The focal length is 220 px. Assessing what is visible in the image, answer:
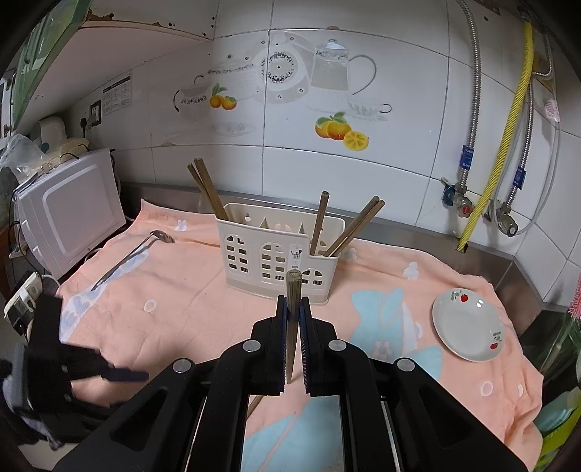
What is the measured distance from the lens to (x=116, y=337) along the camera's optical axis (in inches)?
10.61

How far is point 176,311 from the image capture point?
339 millimetres

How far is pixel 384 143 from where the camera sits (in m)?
0.34

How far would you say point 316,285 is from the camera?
357 millimetres

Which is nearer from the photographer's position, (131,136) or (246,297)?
(246,297)

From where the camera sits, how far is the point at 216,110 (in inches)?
15.07

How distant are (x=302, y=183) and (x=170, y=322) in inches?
13.95

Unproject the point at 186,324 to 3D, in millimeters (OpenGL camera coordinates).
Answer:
(-169, -127, -321)

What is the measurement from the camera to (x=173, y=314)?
334mm

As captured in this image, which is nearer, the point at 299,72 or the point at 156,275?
the point at 299,72

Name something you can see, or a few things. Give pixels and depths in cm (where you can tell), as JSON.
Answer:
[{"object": "holder", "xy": [268, 254], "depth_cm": 33.2}, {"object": "upright chopstick", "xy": [292, 320]}]

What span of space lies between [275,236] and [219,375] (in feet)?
0.84

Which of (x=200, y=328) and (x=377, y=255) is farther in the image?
(x=377, y=255)

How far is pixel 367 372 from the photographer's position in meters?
0.06

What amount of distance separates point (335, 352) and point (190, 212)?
20.69 inches

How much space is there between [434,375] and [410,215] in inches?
11.96

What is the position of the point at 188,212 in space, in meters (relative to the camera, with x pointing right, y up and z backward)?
(-0.252, 0.086, -0.511)

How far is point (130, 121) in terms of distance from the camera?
1.413 feet
